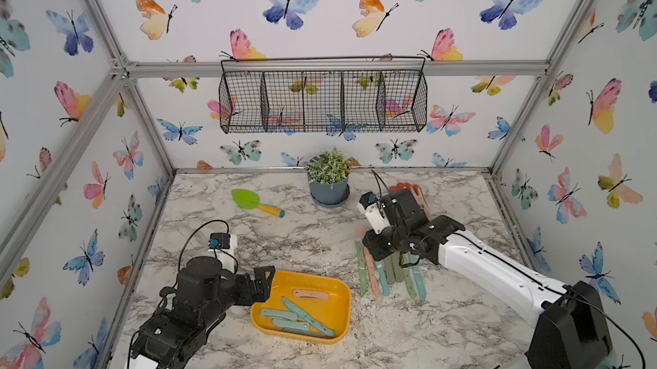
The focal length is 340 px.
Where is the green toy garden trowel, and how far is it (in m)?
(248, 199), 1.155 m
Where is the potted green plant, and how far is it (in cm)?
(329, 172), 101.2 cm
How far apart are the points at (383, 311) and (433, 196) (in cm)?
45.8
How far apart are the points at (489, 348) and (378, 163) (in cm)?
69.0
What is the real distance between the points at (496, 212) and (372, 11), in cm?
73.0
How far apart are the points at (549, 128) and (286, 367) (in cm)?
98.0
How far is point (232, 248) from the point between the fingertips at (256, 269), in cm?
11.3
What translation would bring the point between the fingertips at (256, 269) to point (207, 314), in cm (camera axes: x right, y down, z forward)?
-5.0, 4.0, -18.2
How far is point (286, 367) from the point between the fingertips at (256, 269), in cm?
26.4
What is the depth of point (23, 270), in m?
0.673
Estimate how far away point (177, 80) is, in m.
1.005
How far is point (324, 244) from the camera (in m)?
1.037
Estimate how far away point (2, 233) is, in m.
0.588
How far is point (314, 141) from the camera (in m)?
1.197
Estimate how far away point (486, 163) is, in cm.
124.6
